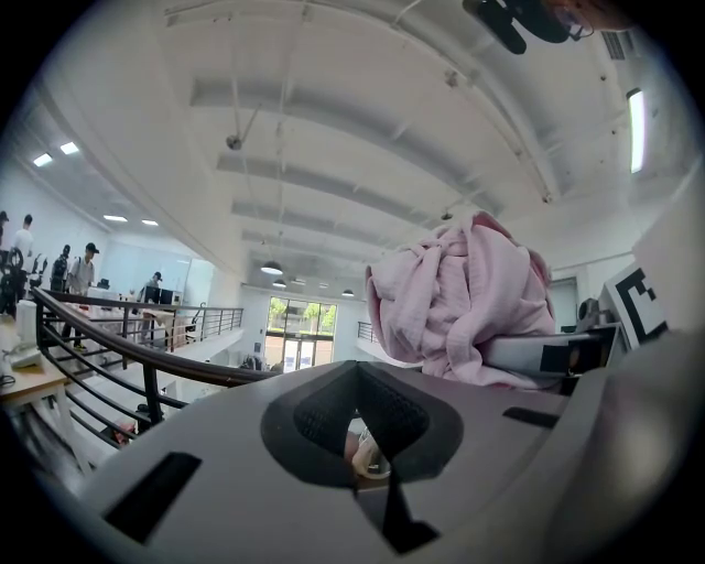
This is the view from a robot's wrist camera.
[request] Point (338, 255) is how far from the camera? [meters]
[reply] The camera is 5.709 meters from point (338, 255).
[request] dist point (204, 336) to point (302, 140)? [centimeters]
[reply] Estimated: 507.2 centimeters.
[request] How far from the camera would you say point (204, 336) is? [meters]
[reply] I'd estimate 3.415 meters.
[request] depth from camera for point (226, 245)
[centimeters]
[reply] Point (226, 245) sits about 386.0 centimeters away.
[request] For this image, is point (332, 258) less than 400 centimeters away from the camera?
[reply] Nope.
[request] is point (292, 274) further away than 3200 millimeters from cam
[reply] Yep.
